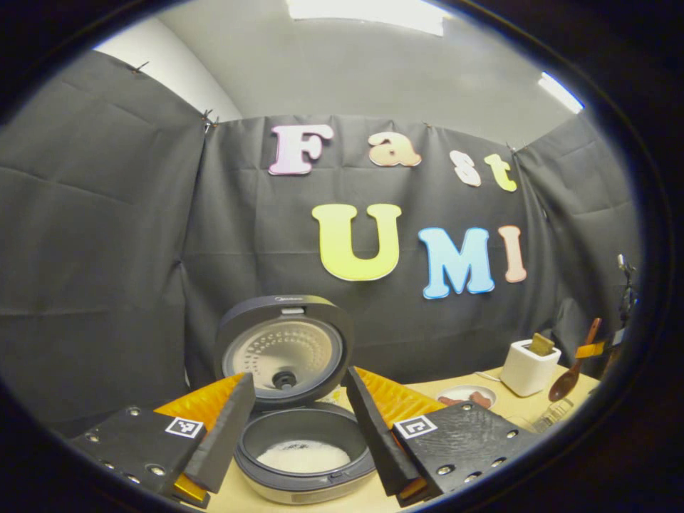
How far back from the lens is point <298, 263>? 82.5 cm
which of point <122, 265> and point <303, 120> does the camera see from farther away point <303, 120>
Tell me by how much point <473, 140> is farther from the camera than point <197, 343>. 39.5 cm
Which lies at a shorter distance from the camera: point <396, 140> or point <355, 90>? point <396, 140>
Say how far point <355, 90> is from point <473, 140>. 177.6 cm
